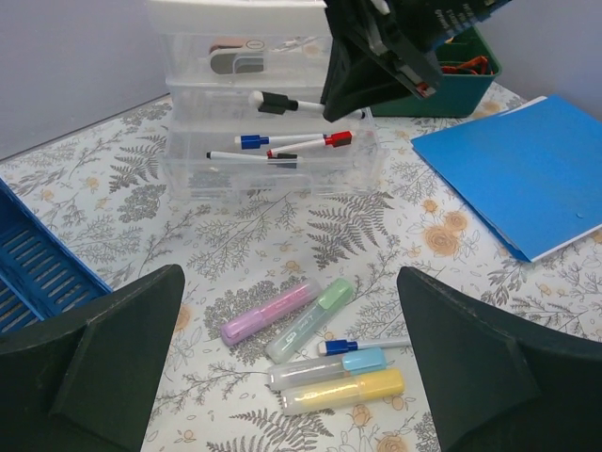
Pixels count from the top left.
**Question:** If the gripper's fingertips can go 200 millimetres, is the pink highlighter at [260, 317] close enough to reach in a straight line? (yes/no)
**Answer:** No.

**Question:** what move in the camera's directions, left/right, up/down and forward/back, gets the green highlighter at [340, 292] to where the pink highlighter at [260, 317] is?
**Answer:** Left 86 millimetres, then down 23 millimetres, then back 20 millimetres.

